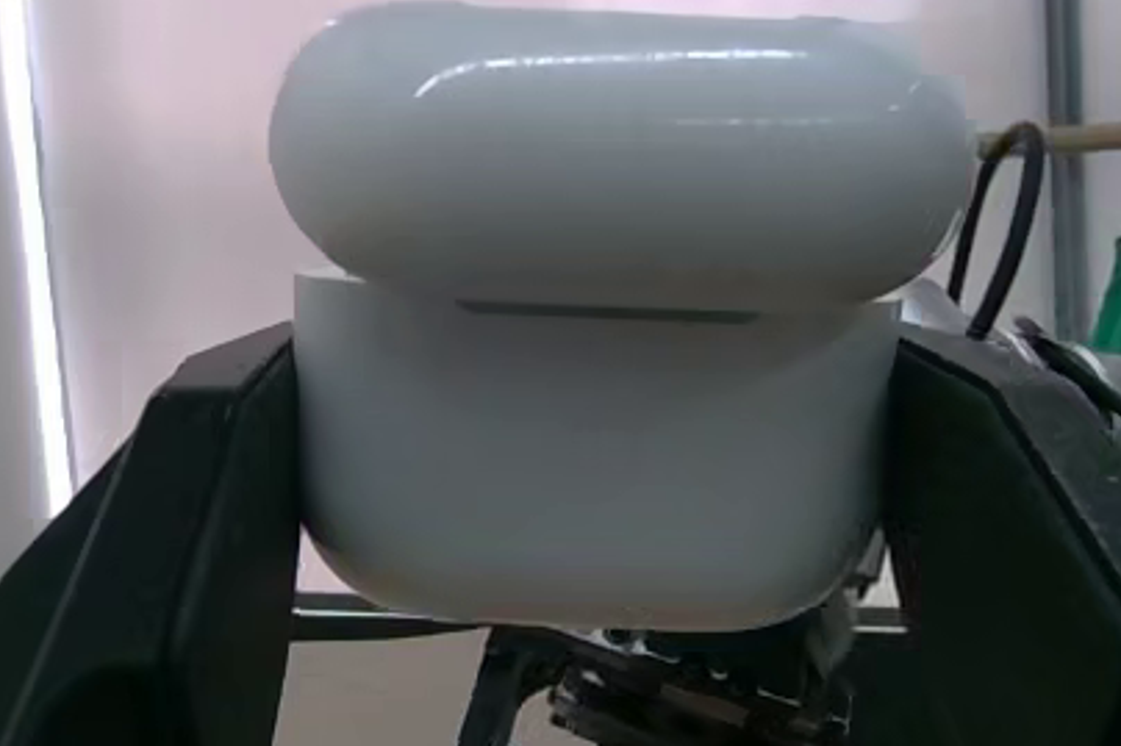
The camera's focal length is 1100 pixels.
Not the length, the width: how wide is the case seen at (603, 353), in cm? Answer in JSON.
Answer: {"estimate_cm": 4.9}
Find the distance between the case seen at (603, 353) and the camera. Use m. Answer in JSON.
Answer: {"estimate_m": 0.085}
